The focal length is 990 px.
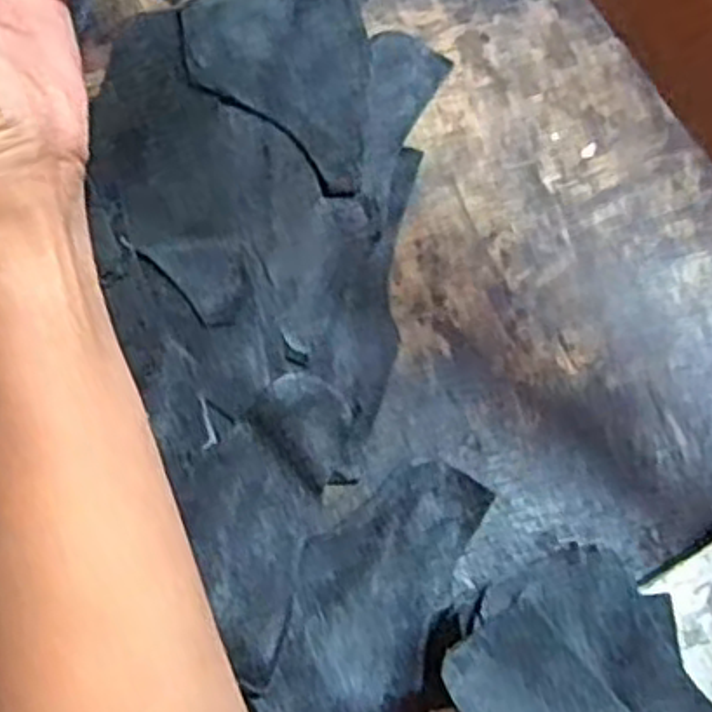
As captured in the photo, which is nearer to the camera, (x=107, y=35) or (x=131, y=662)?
(x=131, y=662)

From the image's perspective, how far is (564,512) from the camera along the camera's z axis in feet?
1.247

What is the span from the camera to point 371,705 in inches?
13.53

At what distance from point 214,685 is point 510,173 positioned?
247 millimetres

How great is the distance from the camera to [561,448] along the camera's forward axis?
390 mm

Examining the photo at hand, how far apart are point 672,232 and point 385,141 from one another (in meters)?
0.125

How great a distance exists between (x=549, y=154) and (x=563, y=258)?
4.9cm

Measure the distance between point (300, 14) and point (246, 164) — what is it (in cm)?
8.0

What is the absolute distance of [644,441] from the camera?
39.0cm

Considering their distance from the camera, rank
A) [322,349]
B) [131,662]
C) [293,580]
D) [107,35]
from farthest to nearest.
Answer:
[107,35], [322,349], [293,580], [131,662]

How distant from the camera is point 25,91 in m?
0.305

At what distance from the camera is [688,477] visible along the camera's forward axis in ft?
1.262

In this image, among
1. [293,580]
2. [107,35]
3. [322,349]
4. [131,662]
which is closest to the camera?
[131,662]

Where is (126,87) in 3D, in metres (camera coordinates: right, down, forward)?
(-0.100, -0.115, 0.439)

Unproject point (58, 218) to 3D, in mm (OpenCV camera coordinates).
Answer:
(-93, -43, 312)

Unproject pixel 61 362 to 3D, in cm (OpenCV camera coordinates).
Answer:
(-9.1, 0.2, 30.4)

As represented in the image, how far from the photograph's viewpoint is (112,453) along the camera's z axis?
0.307 m

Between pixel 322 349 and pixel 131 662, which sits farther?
pixel 322 349

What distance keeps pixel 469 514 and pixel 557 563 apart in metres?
0.063

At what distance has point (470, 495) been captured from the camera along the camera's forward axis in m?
0.377

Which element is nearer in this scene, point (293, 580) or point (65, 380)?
point (65, 380)

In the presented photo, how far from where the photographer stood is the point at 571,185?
1.417ft

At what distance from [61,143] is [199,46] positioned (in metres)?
0.146
